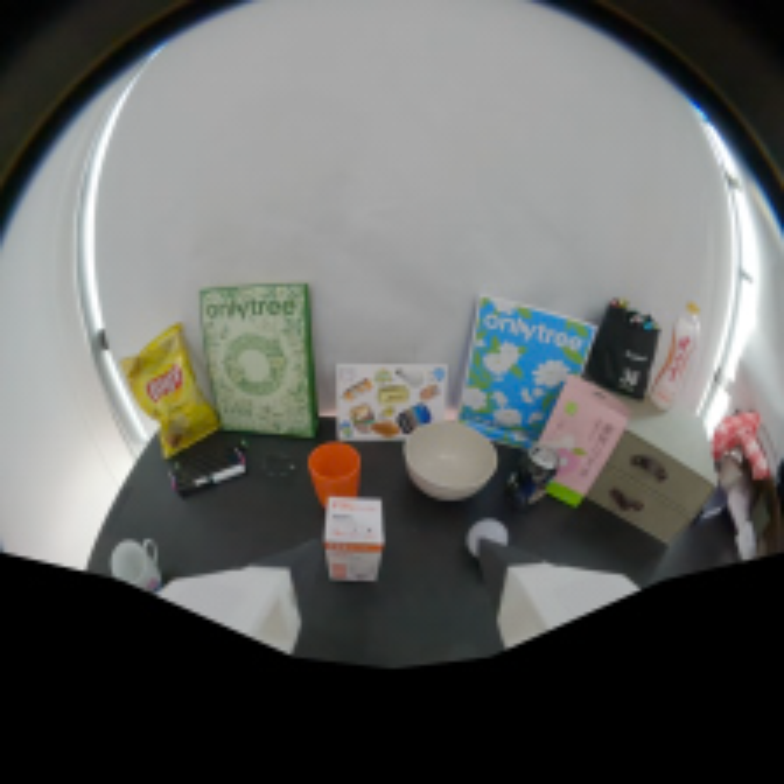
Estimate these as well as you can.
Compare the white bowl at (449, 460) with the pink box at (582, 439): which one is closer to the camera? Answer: pink box
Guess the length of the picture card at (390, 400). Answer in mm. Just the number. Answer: 209
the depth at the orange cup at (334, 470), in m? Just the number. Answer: 0.463
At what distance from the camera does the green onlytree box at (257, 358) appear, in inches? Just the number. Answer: 19.7
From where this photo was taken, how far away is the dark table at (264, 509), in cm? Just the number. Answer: 43.4
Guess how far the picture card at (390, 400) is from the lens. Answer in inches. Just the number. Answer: 22.7
